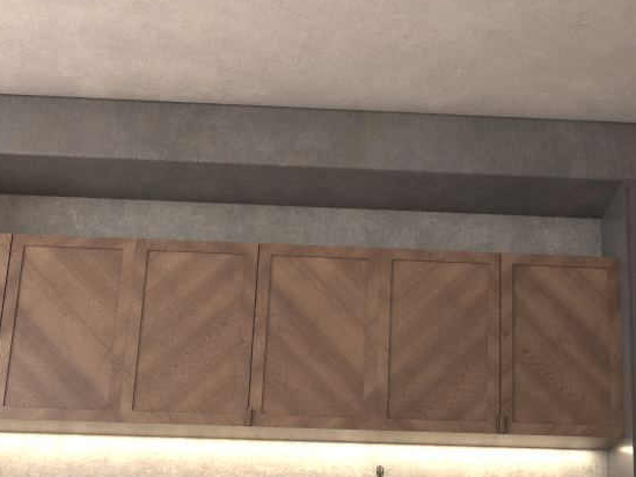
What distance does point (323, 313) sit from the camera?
471 centimetres

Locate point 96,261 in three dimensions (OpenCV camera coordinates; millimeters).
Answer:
(-1012, 111, 4847)

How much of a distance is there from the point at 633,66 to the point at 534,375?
4.68 ft

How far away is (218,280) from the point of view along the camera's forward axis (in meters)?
4.79

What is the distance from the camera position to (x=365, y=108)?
4.90 metres

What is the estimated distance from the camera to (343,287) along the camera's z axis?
4755mm

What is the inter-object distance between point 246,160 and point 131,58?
0.66 meters

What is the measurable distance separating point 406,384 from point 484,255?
0.73m

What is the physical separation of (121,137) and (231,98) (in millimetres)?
536

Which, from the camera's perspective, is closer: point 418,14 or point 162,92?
point 418,14

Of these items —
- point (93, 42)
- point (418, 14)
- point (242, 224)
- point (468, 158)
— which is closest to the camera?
point (418, 14)

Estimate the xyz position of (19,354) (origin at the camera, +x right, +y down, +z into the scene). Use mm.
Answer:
(-1330, 527, 4701)

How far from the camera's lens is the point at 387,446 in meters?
4.83

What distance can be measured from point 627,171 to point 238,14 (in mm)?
1925

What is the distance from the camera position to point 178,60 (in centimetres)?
461

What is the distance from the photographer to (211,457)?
4.84m

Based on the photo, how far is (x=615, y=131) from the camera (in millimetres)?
4830

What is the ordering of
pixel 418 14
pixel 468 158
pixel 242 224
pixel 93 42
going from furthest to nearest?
pixel 242 224 > pixel 468 158 > pixel 93 42 > pixel 418 14

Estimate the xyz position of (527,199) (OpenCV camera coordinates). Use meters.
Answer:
(1.04, -0.19, 5.02)

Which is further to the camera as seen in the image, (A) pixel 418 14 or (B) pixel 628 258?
(B) pixel 628 258

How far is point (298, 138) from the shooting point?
4872 mm

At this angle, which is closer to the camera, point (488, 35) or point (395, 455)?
point (488, 35)

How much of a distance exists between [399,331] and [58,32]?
1926 mm
